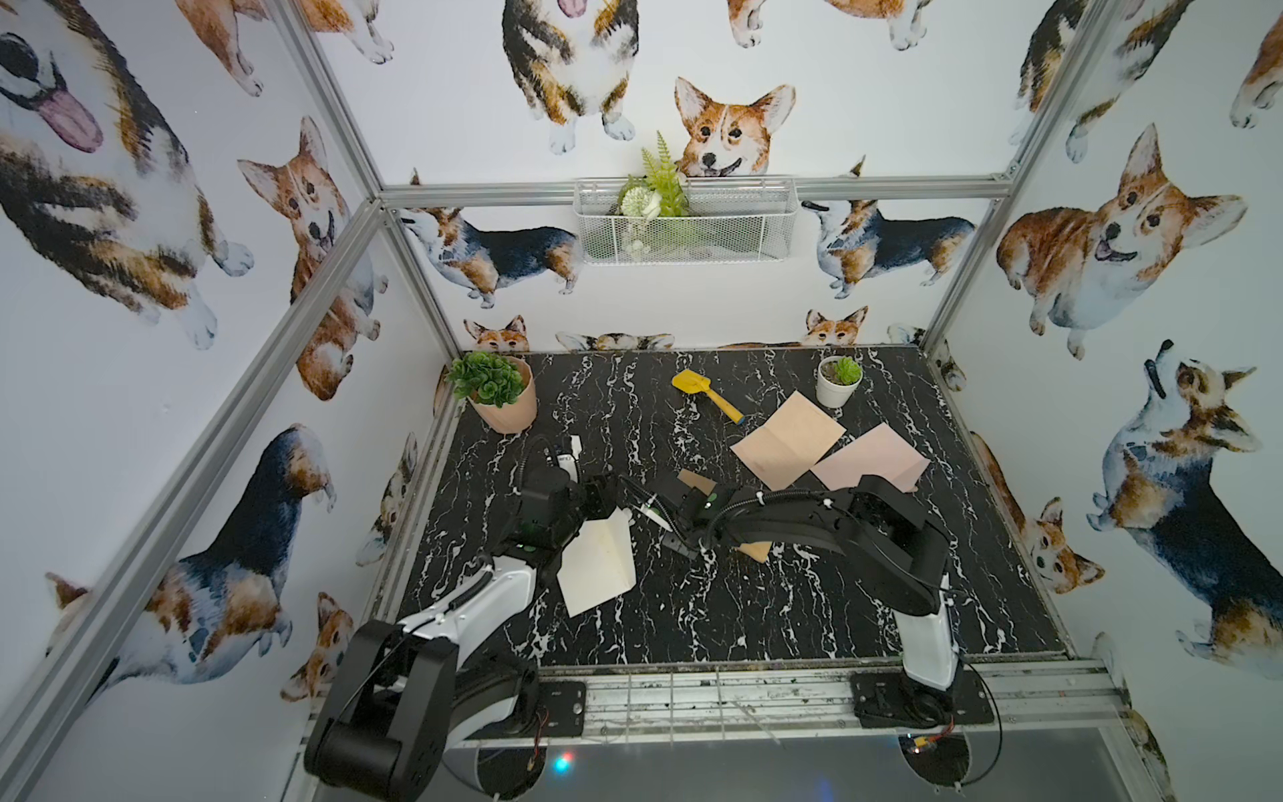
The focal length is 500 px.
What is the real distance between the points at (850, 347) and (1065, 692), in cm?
78.5
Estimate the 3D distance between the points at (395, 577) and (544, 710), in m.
0.38
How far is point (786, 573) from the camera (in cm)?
89.0
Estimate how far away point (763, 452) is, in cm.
106.4
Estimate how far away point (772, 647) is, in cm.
81.2
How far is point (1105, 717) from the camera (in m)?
0.75
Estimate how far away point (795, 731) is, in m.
0.74
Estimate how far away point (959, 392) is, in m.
1.18
